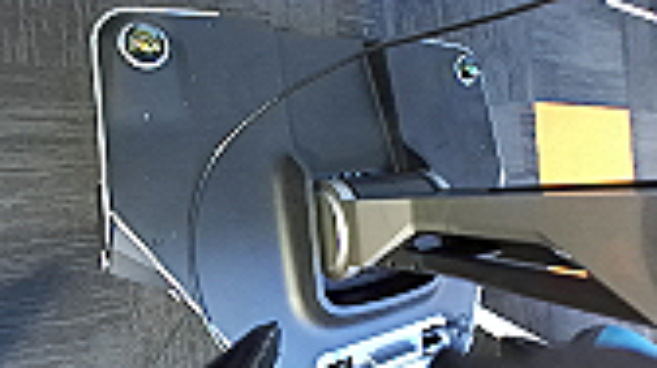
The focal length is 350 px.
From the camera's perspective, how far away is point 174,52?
0.431 m

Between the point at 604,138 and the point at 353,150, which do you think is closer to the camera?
the point at 353,150

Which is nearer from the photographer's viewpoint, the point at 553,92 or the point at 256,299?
the point at 256,299

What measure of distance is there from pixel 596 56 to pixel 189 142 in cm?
161.9

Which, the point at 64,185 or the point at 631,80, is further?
the point at 631,80

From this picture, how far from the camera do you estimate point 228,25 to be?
1.547 feet

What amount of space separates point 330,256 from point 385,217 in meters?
0.098

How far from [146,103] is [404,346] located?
1.548 ft

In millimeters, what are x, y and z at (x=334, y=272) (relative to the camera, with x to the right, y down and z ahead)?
(13, 97, 434)

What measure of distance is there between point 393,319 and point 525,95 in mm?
1031

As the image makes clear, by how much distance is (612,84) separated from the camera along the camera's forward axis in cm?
140.7

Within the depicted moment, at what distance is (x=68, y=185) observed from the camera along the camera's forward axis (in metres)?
0.595

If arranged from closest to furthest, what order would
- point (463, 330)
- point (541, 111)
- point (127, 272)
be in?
point (127, 272), point (463, 330), point (541, 111)

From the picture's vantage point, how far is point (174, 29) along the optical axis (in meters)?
0.437

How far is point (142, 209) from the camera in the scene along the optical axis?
387mm

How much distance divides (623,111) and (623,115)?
1.7 cm

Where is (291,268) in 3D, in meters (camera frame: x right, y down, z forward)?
(-0.041, 0.094, 0.442)

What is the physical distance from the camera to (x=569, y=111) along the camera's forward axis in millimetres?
1269

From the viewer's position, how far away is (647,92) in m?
1.528

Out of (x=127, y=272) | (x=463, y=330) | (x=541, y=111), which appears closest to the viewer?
(x=127, y=272)

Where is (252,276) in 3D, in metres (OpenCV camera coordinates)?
(-0.086, 0.099, 0.423)

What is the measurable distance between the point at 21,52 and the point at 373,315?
27.63 inches

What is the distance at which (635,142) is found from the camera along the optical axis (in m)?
1.480
